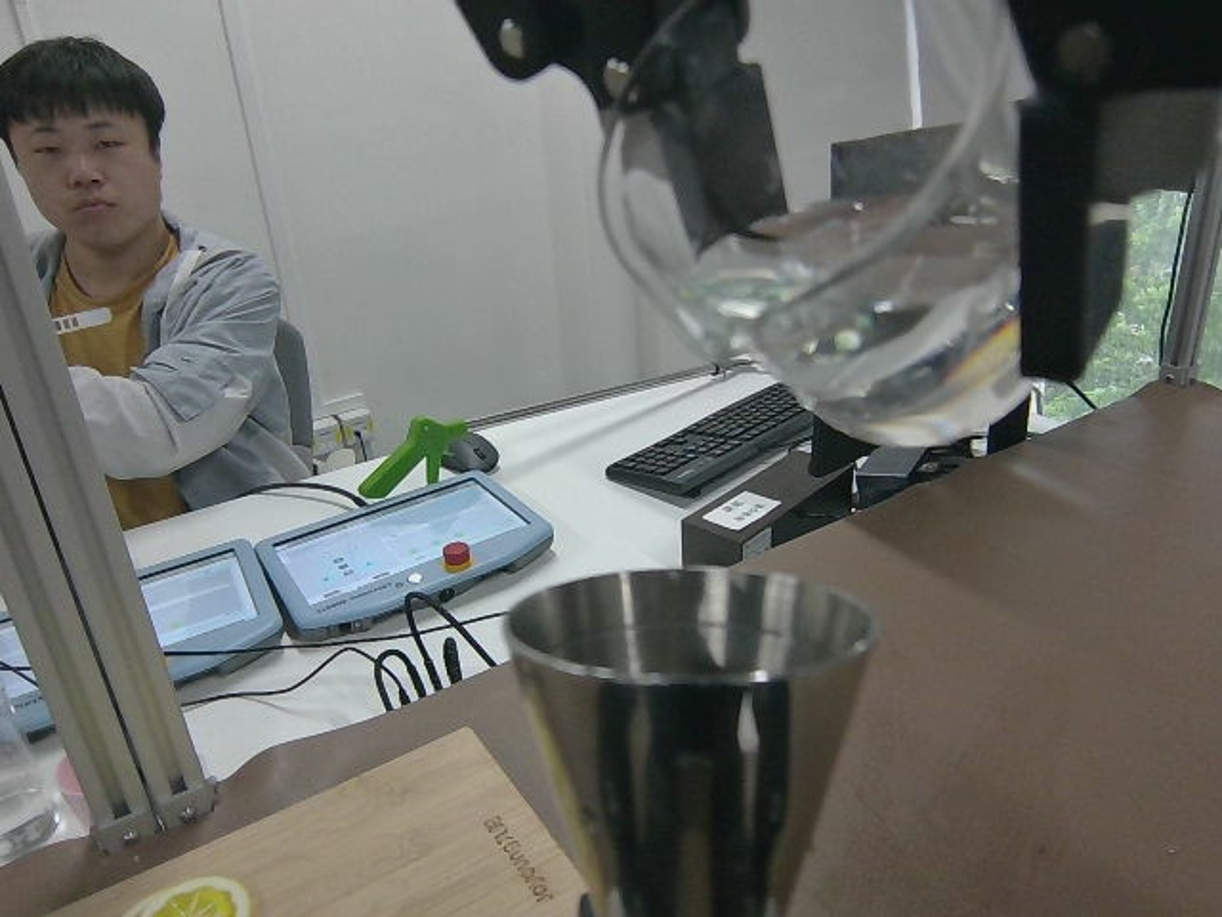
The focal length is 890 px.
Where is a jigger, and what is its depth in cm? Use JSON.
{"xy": [690, 696], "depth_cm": 9.6}
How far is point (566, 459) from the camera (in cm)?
128.0
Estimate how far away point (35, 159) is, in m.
1.064
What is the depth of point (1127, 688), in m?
0.615
